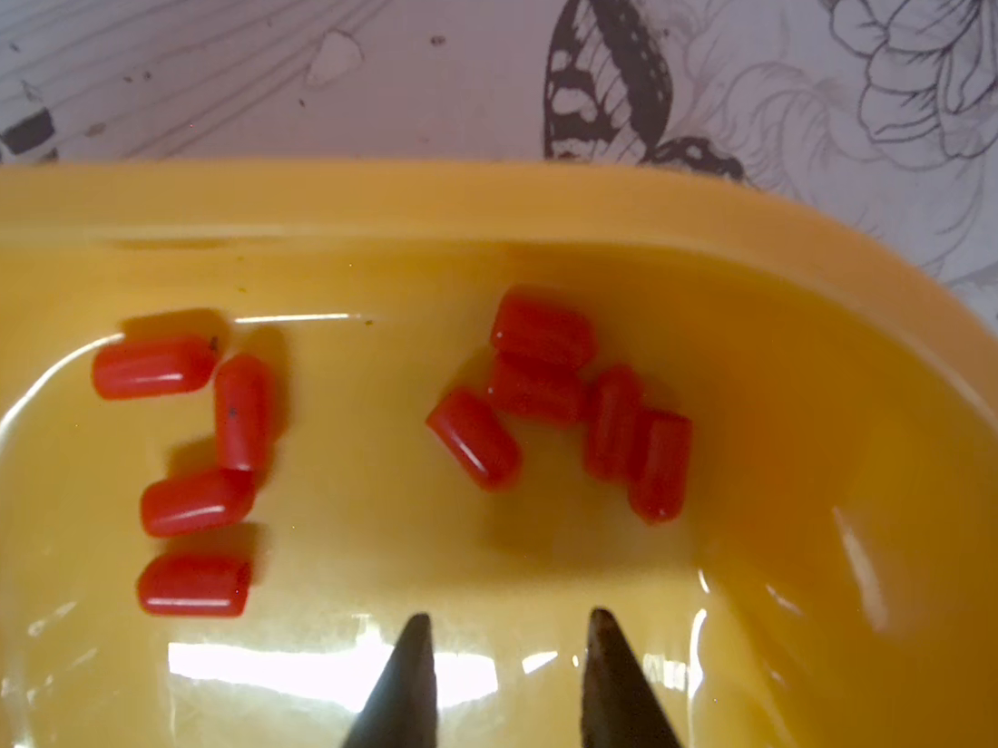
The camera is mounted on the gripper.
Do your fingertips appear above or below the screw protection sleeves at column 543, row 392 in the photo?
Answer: below
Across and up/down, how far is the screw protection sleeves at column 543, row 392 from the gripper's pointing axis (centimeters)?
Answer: 0.5 cm to the right, then 2.7 cm up
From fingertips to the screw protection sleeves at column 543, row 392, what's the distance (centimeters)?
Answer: 3.9 cm
